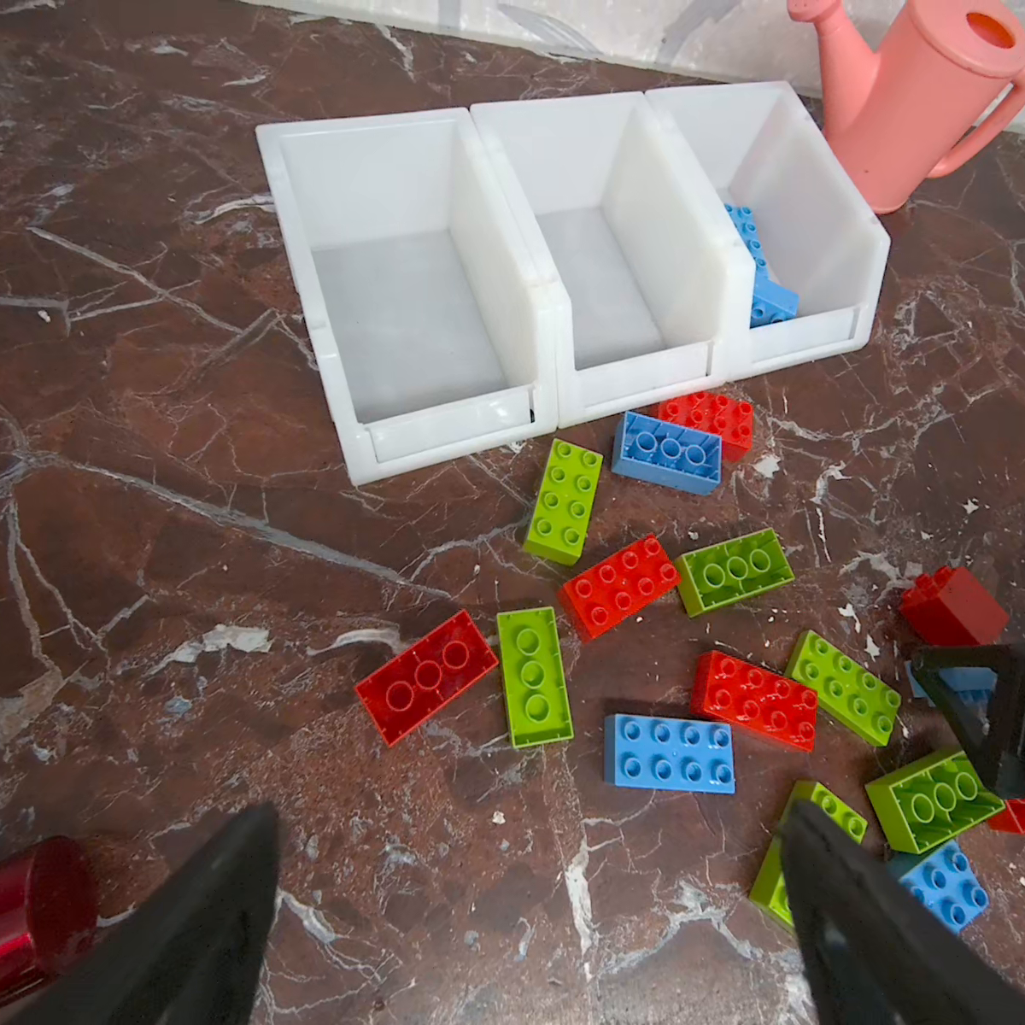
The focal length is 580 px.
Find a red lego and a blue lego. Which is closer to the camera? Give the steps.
Red lego: at (449, 659), depth: about 29.0 cm
Blue lego: at (660, 453), depth: about 35.4 cm
Comparison: 29.0 < 35.4
Answer: red lego
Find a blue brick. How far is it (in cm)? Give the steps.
Position in the image: (660, 752)
Endpoints: (605, 750), (732, 757)
Size in the image = sqrt((732 - 605)^2 + (757 - 750)^2) = 127 px
Actual size: about 6.8 cm
Distance from the camera = focal length * actual size / size in the image = 580 * 6.8 / 127 = 31.1 cm
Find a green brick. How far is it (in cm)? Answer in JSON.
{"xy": [529, 638], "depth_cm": 30.9}
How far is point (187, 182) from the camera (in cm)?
38.3
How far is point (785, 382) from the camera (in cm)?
41.8
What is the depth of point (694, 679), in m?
0.329
